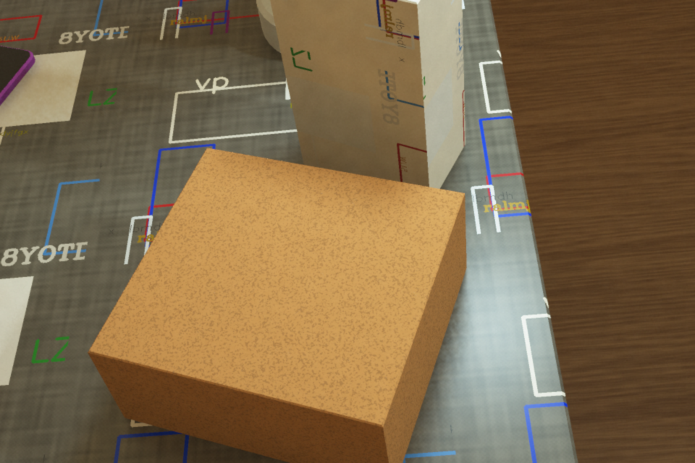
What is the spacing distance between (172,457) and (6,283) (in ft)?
0.623

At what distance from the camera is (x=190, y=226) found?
583 millimetres

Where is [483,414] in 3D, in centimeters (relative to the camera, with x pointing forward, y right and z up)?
(56.4, 7.8, -10.5)

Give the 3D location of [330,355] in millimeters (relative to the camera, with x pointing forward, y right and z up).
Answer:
(514, -9, -65)

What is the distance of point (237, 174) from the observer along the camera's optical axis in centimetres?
60.7

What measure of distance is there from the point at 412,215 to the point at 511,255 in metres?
0.098

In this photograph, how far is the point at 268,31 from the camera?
0.781m

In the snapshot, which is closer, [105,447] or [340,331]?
[340,331]

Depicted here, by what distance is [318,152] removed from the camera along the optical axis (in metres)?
0.685

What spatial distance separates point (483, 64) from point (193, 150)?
0.231m

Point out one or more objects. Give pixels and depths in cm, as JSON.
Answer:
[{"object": "box", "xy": [288, 310], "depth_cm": 53.6}]

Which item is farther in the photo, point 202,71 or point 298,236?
point 202,71

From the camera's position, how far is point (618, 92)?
175.8 cm

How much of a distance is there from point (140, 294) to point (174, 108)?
0.812 ft

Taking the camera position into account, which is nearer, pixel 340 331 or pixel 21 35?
pixel 340 331

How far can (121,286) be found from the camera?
654 mm

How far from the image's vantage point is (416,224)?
0.565 metres

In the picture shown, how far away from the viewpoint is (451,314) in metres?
0.610
